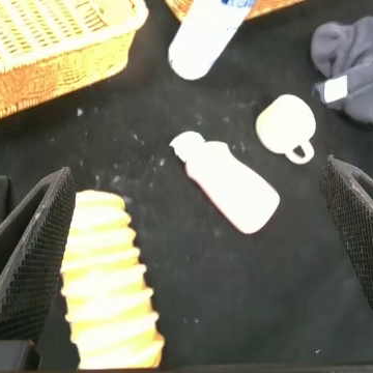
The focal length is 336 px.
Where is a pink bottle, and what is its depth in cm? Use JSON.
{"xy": [231, 191], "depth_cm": 31.6}
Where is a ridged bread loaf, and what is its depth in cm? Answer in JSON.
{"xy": [109, 280], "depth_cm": 23.8}
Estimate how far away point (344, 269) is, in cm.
36.5
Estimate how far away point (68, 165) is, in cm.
29.5
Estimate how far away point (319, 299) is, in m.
0.341
